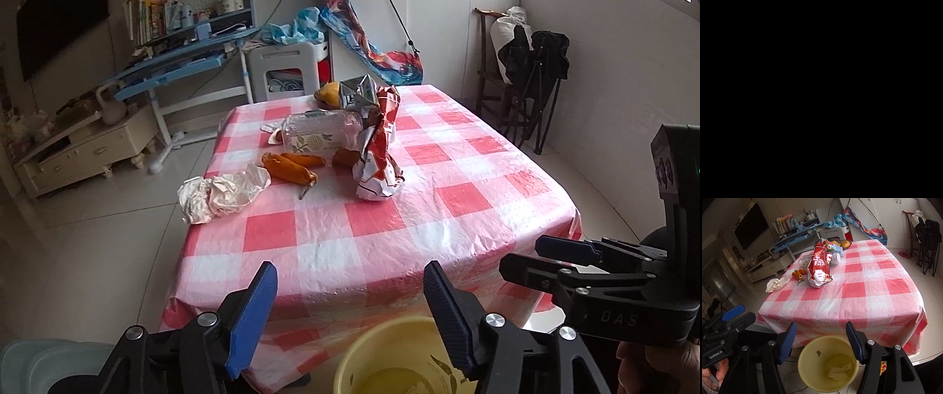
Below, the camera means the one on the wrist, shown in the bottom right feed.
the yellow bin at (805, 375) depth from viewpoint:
26.2 centimetres
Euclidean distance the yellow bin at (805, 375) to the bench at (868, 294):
33.8 centimetres
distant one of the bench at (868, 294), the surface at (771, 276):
The surface at (771, 276)
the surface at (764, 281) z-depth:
191.1 centimetres
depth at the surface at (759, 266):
180.4 centimetres
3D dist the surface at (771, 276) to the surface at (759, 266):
40.3 centimetres
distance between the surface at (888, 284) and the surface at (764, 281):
228.7 centimetres
